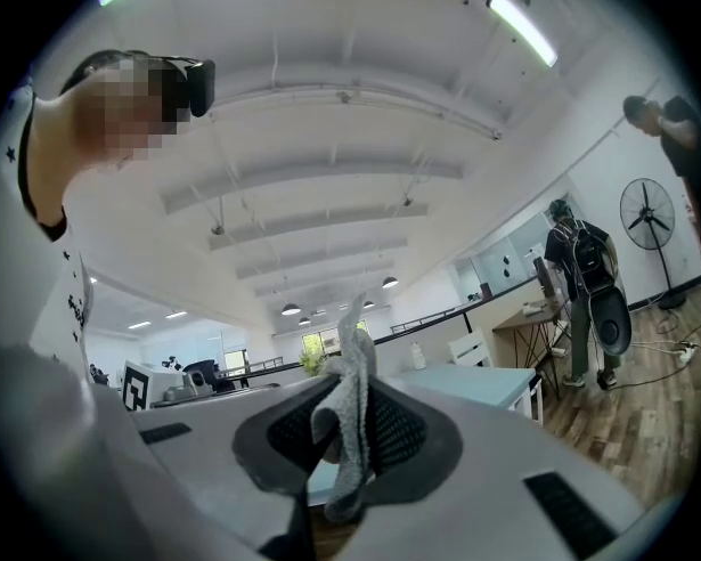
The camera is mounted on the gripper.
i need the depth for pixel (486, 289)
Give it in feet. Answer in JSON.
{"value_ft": 10.7}

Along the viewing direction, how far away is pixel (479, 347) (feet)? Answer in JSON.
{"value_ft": 3.5}

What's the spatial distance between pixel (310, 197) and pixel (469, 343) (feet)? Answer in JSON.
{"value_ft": 11.2}

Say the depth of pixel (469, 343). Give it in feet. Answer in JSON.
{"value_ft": 3.5}

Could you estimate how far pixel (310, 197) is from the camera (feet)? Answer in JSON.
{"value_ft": 10.5}

